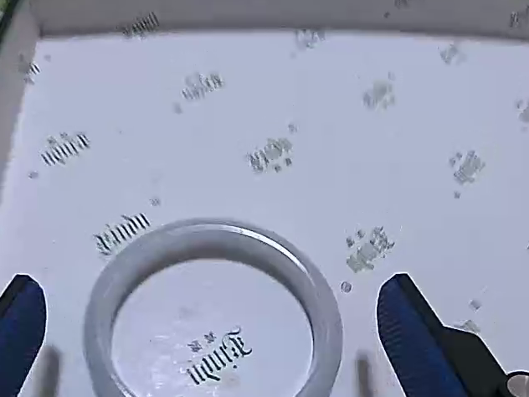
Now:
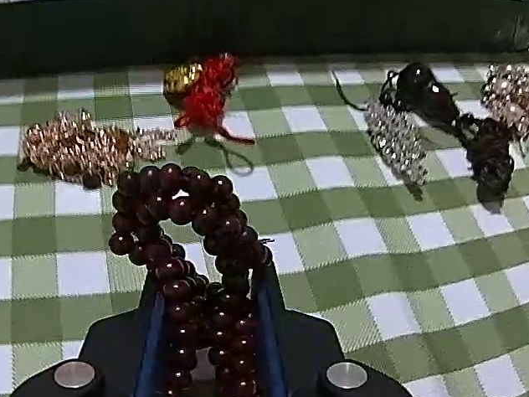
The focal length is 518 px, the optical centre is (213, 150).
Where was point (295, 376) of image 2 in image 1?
on the gripper
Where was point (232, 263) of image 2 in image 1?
out of view
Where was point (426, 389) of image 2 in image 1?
out of view
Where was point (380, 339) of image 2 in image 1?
out of view
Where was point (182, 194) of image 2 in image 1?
out of view
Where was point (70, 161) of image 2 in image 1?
out of view
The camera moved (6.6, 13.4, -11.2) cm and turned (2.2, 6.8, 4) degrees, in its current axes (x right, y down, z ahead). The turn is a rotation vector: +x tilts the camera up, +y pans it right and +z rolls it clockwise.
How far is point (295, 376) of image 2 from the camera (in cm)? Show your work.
Match in image 1: it moves with the camera, so can't triangulate
Estimated depth ≈ 8.0 cm
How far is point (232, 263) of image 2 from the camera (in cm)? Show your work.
Match in image 1: out of view, so can't triangulate
Estimated depth ≈ 10.5 cm
